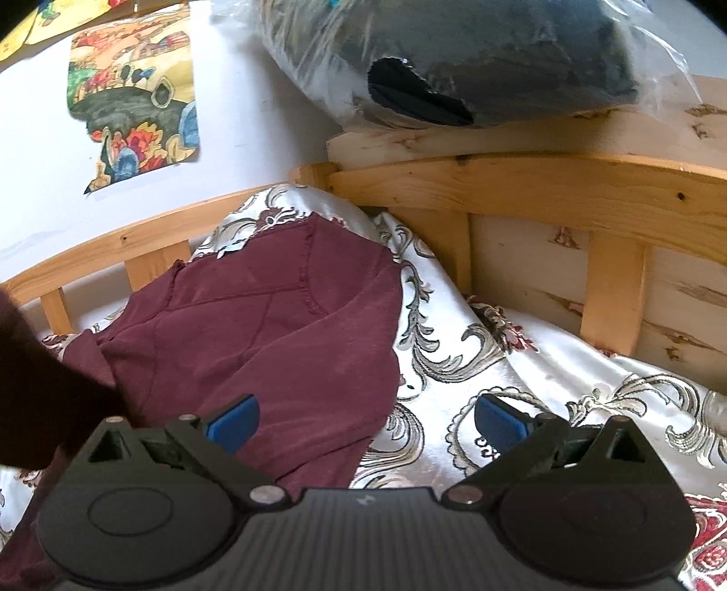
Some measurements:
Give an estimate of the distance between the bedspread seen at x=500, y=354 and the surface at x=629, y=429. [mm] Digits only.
154

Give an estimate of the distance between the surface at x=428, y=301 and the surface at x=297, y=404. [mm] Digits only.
148

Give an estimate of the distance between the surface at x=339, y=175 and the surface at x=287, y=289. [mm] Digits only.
269

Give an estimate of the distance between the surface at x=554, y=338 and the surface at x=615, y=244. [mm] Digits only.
90

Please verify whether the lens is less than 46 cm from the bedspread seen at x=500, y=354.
Yes.

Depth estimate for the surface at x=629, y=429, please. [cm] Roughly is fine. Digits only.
7

